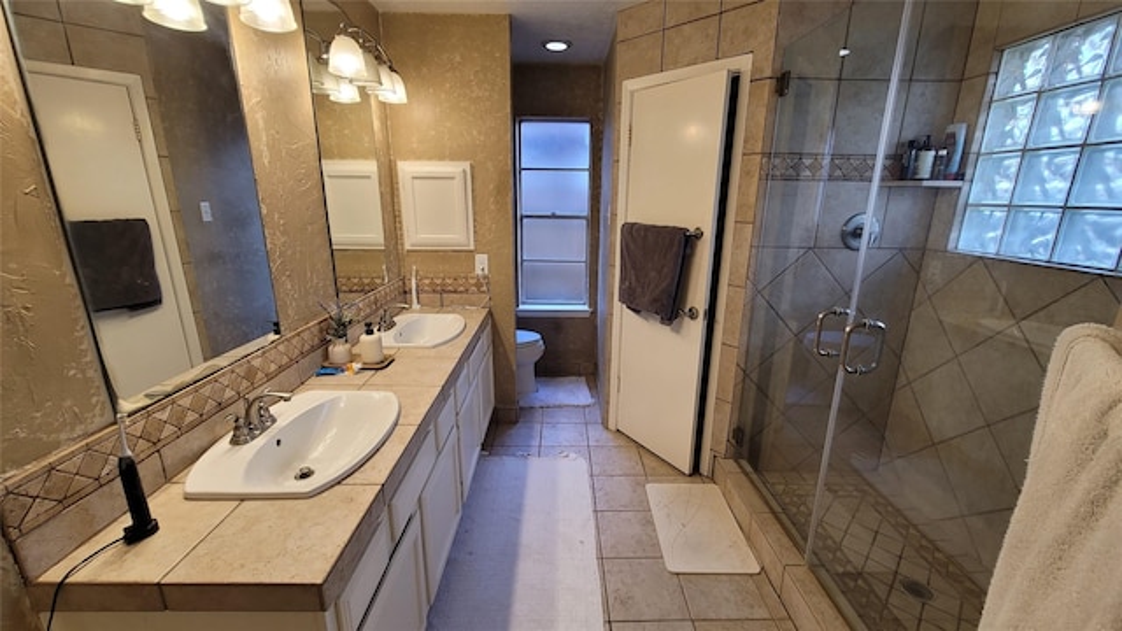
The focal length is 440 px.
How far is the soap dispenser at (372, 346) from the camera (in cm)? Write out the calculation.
Opposite edges: (366, 323), (372, 364)
True size ≈ 17.1 cm
Size in pixels = √((372 - 366)² + (364 - 323)²) = 41 px
Depth = focal length · true size / size in pixels = 440 · 17.1 / 41 = 183.5 cm
